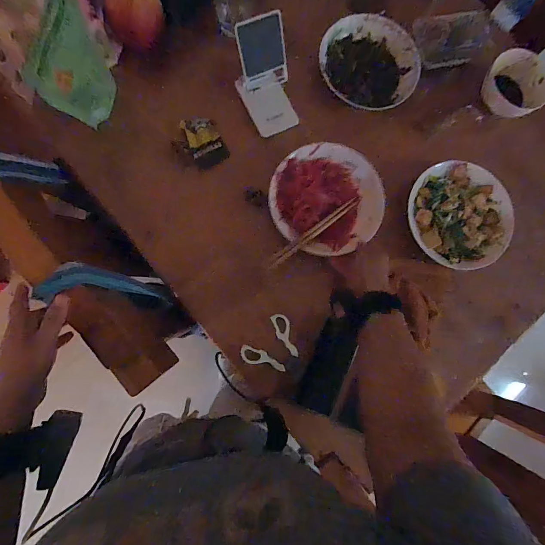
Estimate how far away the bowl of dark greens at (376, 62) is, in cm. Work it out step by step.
Opposite edges: (319, 62), (421, 62)
Physical size ≈ 20.4 cm
Apparent size = 421 - 319 = 102 px
Focal length ≈ 330 px
Distance = focal length · physical size / apparent size = 330 · 20.4 / 102 = 66.0 cm
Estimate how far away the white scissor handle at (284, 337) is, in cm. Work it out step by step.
Opposite edges: (278, 313), (293, 357)
Physical size ≈ 8.2 cm
Apparent size = √((293 - 278)² + (357 - 313)²) = 46 px
Distance = focal length · physical size / apparent size = 330 · 8.2 / 46 = 58.8 cm
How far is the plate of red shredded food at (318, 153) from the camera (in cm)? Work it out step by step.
Opposite edges: (267, 199), (385, 199)
Physical size ≈ 21.3 cm
Apparent size = 385 - 267 = 118 px
Distance = focal length · physical size / apparent size = 330 · 21.3 / 118 = 59.6 cm
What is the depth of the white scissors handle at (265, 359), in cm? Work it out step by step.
Opposite edges: (239, 352), (285, 366)
Physical size ≈ 8.4 cm
Apparent size = √((285 - 239)² + (366 - 352)²) = 48 px
Distance = focal length · physical size / apparent size = 330 · 8.4 / 48 = 57.8 cm
